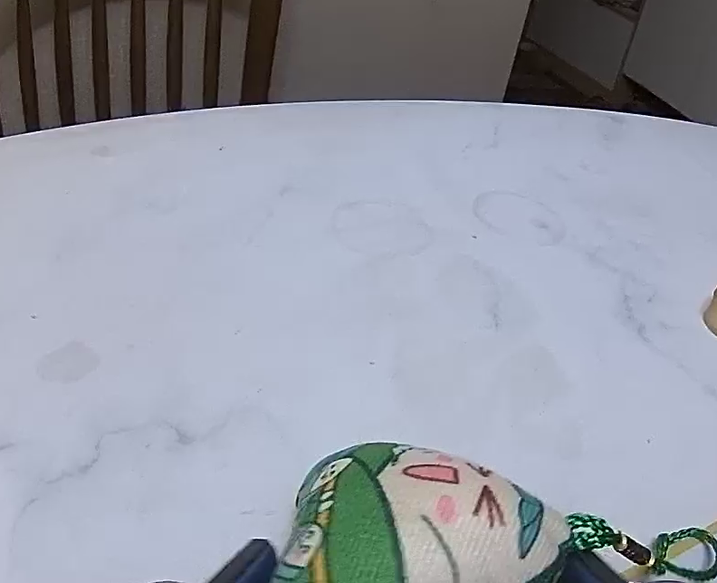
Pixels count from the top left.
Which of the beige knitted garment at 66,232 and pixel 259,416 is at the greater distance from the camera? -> Beige knitted garment not found
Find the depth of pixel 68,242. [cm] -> 26.2cm
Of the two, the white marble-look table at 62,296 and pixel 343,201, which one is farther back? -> Pixel 343,201
